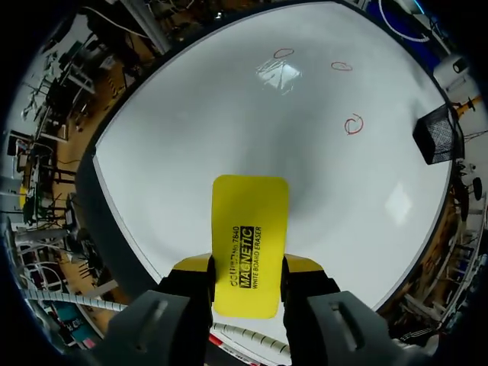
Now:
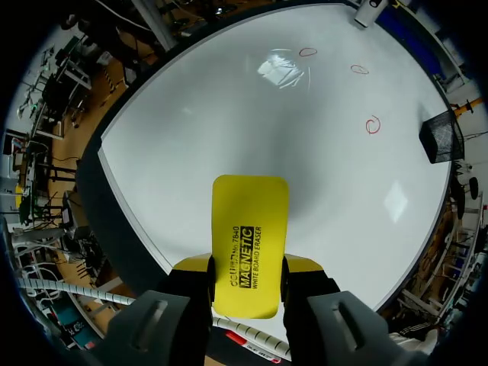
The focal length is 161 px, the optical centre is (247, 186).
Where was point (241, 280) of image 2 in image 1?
moved
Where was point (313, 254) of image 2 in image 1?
hidden
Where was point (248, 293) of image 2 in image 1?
moved
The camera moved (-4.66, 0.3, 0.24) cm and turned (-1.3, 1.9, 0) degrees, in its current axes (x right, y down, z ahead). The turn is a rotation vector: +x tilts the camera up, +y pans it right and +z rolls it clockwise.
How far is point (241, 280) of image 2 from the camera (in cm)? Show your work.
Same point in image 1: it moved, so can't triangulate
Estimated depth: about 8.8 cm
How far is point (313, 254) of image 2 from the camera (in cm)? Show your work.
Same point in image 1: hidden, so can't triangulate
Estimated depth: about 17.1 cm
